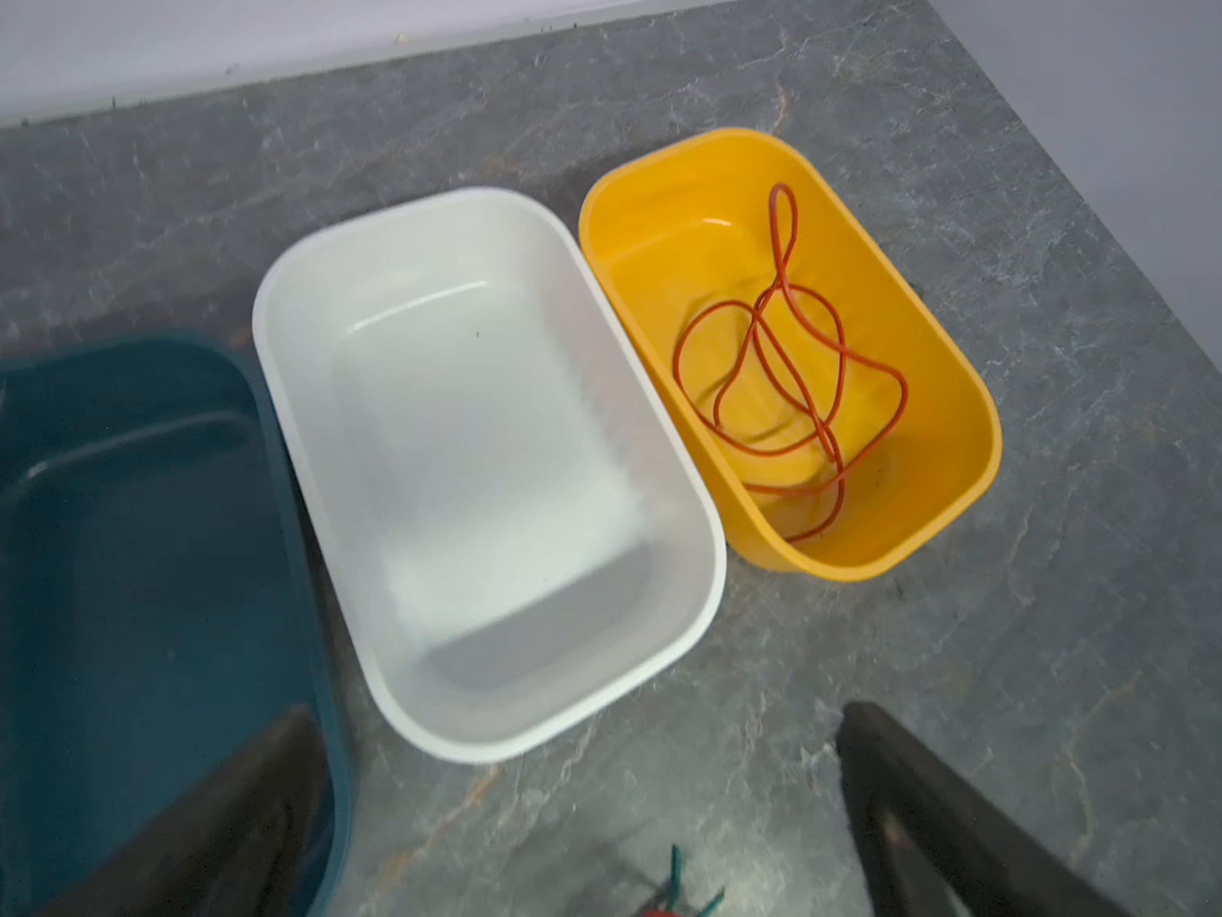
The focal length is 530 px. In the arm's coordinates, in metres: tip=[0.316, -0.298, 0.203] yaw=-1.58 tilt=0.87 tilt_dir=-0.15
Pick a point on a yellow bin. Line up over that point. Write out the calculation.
Yellow bin: at (676, 244)
Spot straight below the gripper: (503, 700)
Offset right in the image ≈ 0.110 m
Offset up in the image ≈ 0.267 m
Image right, in the arm's axes = (cos(yaw), sin(yaw)) = (cos(-1.58), sin(-1.58)) = (-0.009, -1.000)
Image up, in the arm's axes = (-sin(yaw), cos(yaw)) = (1.000, -0.009)
Move = offset right × image right + offset up × image up = 0.110 × (-0.009, -1.000) + 0.267 × (1.000, -0.009) = (0.266, -0.112) m
New position = tip + move = (0.316, -0.298) + (0.266, -0.112) = (0.582, -0.410) m
Distance to move = √(0.266² + (-0.112)²) = 0.289 m
Already lined up (within 0.02 m)? 0.289 ≥ 0.02, so no
